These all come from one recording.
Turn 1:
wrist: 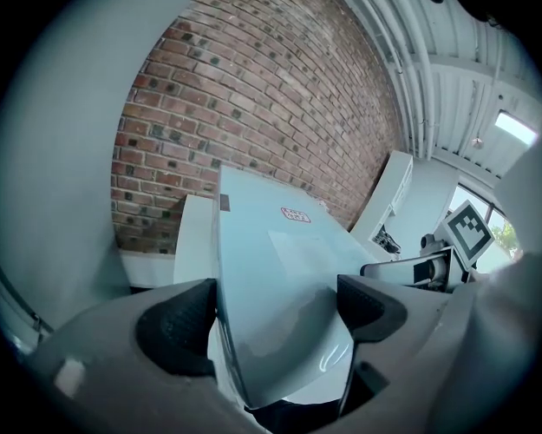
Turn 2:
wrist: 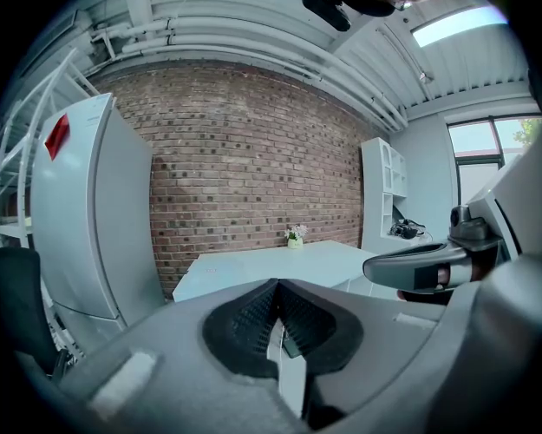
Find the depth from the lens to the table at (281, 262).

~30.6 in

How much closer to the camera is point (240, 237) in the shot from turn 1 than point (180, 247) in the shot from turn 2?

28.5 in

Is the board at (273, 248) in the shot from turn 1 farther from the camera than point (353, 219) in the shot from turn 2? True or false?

false

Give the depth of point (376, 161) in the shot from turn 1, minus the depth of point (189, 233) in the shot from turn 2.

12.5 in

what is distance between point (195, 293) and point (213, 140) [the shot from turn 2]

~37.6 in

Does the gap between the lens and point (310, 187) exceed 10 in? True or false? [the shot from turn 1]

true

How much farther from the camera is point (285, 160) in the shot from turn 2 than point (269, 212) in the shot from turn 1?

36.1 in

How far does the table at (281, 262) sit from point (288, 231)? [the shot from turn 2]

~11.9 in

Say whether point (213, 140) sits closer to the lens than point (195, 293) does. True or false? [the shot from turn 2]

false

